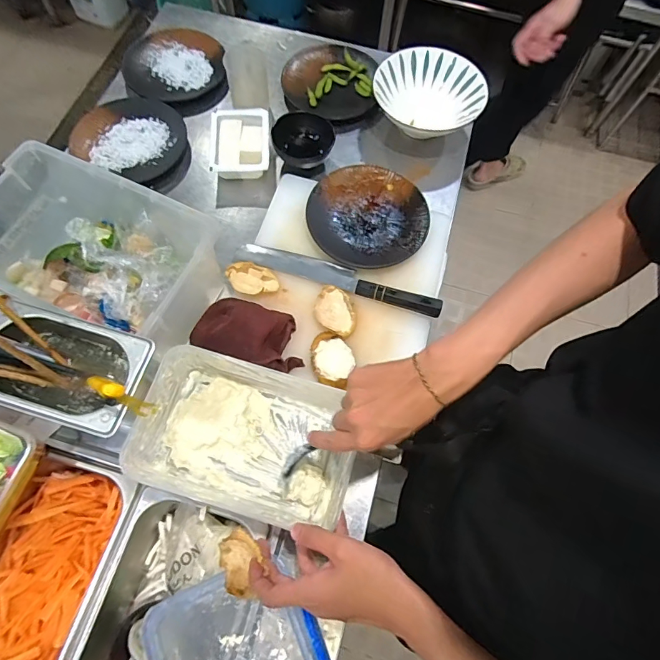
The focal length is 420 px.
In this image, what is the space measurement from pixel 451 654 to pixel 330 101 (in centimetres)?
84.6

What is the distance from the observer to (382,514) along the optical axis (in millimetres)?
1282

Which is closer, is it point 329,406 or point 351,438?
point 351,438

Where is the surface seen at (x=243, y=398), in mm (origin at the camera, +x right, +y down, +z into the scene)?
(-115, 92, 564)

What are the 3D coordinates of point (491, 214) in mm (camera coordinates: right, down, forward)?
(646, -462, 1691)

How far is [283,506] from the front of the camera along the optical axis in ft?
1.729

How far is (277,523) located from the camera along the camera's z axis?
461 millimetres

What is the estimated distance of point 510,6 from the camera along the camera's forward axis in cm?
147.0

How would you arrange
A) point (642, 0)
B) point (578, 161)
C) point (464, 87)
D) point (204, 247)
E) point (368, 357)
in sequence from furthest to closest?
point (578, 161) > point (642, 0) > point (464, 87) > point (368, 357) > point (204, 247)

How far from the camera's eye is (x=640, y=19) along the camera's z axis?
1.382 m

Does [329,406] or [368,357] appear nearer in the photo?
[329,406]

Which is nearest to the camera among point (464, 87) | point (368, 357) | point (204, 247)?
point (204, 247)

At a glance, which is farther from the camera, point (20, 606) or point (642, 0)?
point (642, 0)

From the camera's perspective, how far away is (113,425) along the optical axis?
422mm

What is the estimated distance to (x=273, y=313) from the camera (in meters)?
0.609

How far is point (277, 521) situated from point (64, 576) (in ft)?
1.091

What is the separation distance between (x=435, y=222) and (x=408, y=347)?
0.807ft

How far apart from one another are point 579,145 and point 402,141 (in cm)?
148.2

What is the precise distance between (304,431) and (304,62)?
0.695 meters

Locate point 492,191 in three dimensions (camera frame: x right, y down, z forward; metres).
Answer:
(0.655, -0.560, 1.710)

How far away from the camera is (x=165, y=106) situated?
2.533 ft

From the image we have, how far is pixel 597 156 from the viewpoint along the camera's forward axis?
1.827 m

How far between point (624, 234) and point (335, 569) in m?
0.392
